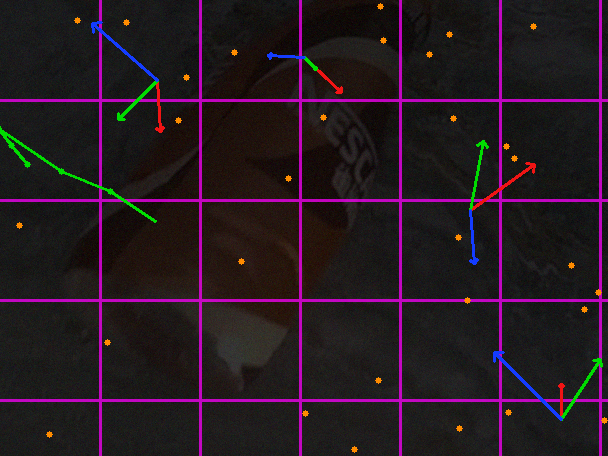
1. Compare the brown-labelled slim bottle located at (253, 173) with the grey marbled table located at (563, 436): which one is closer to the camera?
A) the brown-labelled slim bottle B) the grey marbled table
A
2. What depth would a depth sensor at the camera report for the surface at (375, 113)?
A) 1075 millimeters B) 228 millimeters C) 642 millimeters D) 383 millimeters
B
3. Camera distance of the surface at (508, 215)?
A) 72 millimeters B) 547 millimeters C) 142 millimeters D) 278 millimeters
D
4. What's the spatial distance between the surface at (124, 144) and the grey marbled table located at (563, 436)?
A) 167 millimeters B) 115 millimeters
A
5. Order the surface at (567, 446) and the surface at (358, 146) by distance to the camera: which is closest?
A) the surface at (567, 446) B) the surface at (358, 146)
B
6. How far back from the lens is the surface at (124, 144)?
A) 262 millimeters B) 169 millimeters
A
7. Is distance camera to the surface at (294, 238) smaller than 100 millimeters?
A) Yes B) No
B
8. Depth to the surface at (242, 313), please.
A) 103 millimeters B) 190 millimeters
B
